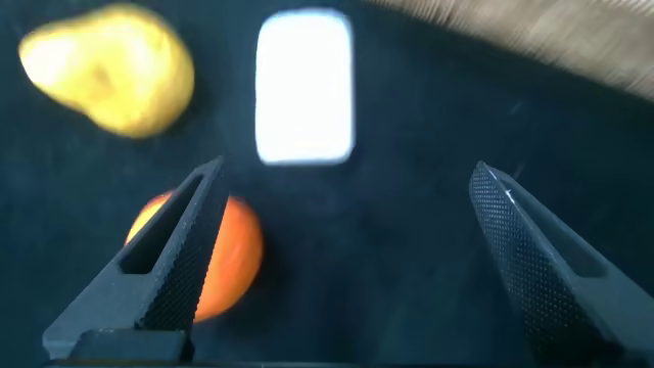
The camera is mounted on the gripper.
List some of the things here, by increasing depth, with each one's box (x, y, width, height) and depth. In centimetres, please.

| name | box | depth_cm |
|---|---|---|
| orange fruit | [126, 192, 137, 130] | 17.5 |
| yellow pear | [18, 4, 176, 134] | 18.4 |
| white rectangular object | [255, 8, 100, 157] | 20.1 |

